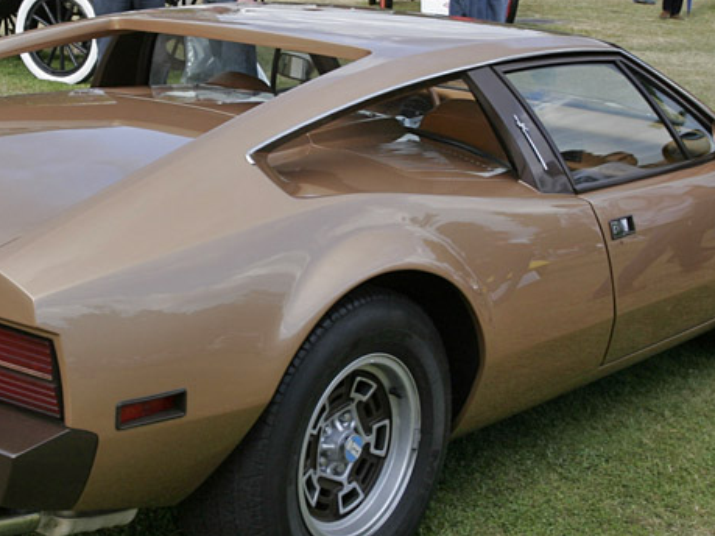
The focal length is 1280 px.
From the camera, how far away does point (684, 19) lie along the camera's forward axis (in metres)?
18.7

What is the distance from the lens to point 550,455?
3.91m

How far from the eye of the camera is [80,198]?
2705mm

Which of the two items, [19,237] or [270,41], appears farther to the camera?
[270,41]

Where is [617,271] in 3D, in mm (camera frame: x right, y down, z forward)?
(716, 9, 3626)

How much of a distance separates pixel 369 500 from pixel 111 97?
1.45m

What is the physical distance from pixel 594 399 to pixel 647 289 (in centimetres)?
72

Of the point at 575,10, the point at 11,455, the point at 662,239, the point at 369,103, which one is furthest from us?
the point at 575,10

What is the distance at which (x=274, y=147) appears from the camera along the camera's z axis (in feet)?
9.66

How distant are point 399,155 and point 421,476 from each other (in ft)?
2.86

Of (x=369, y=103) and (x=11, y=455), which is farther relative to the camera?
(x=369, y=103)

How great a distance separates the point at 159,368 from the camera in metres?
2.46

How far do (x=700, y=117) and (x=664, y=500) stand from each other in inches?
54.2

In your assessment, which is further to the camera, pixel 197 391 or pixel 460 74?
pixel 460 74

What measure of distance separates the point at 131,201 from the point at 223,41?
3.62 feet

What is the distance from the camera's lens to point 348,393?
300cm

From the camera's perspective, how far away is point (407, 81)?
10.6ft

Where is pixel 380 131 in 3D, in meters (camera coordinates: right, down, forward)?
(0.06, -0.38, 3.56)

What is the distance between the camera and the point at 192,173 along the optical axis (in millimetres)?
2738

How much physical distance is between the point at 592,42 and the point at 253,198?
169 centimetres

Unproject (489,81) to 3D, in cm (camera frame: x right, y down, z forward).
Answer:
(36, -51, 354)

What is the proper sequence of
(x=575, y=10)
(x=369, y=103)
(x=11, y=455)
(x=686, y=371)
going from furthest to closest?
1. (x=575, y=10)
2. (x=686, y=371)
3. (x=369, y=103)
4. (x=11, y=455)

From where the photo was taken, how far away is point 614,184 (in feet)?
12.3
